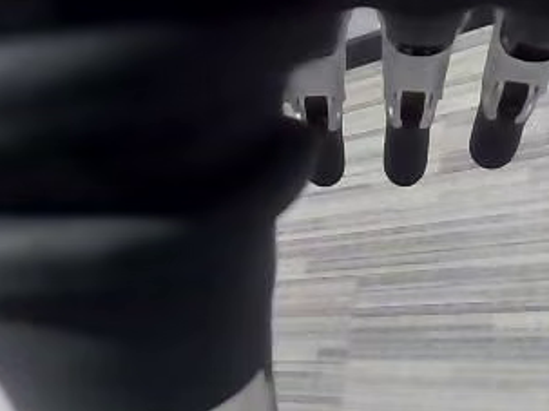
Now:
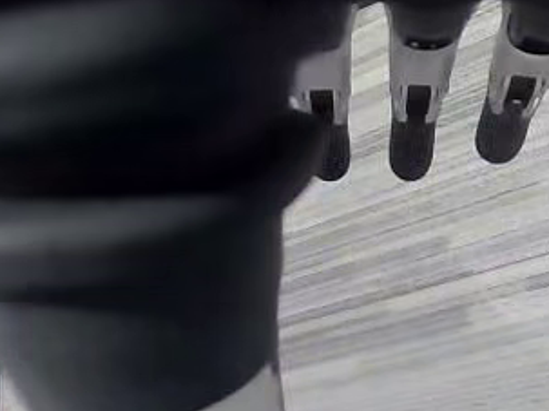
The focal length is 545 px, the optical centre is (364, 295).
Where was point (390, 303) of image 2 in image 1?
[495, 318]
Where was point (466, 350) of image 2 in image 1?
out of view
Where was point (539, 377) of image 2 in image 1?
out of view
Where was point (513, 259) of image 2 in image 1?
out of view
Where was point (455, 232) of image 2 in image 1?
out of view
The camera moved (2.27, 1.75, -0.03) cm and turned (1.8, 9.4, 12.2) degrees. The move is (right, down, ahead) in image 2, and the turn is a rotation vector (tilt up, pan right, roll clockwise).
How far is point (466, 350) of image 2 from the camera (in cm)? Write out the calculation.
In image 1: out of view, so can't triangulate
Depth ~ 64.9 cm
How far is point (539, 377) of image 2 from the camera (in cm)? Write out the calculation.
In image 1: out of view, so can't triangulate
Depth ~ 60.6 cm
